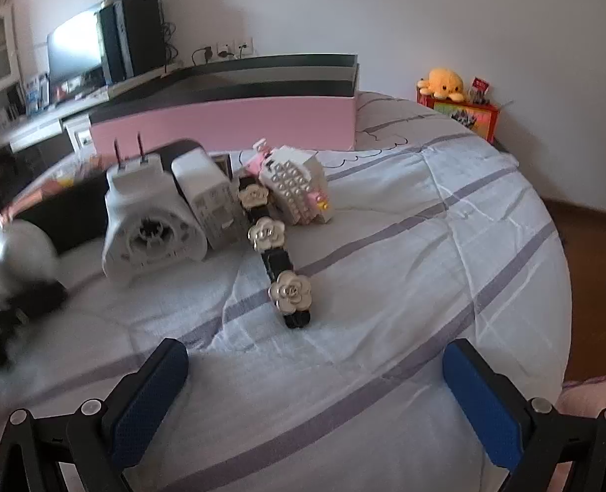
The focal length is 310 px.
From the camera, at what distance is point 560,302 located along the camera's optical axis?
10.7 cm

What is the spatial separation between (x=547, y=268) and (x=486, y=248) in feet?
0.129

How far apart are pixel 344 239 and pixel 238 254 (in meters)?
0.052

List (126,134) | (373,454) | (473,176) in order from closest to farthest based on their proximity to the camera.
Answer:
(373,454) → (473,176) → (126,134)

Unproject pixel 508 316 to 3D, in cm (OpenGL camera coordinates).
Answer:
(8.6, -2.9, -10.6)

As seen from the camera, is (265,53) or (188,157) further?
(265,53)

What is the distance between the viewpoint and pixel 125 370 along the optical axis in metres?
0.099

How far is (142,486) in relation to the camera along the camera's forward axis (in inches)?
2.51

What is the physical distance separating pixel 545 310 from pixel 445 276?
0.053 metres

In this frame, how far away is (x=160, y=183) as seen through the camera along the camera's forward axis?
0.420 feet

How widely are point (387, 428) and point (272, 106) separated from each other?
226 mm

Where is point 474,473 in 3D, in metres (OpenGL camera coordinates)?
(0.052, -0.070, -0.063)

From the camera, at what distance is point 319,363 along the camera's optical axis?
0.327 ft

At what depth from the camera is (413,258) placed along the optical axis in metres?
0.137

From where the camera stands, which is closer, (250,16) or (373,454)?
(373,454)

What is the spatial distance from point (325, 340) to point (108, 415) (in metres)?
0.077

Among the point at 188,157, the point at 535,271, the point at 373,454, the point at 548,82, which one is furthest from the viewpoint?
the point at 548,82

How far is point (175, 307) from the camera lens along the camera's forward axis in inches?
4.88

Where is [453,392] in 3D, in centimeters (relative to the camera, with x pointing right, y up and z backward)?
(5.0, -4.8, -8.4)

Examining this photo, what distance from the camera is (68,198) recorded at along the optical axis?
14.7 centimetres

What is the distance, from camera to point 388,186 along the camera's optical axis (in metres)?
0.188

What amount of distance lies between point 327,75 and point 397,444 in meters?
0.444
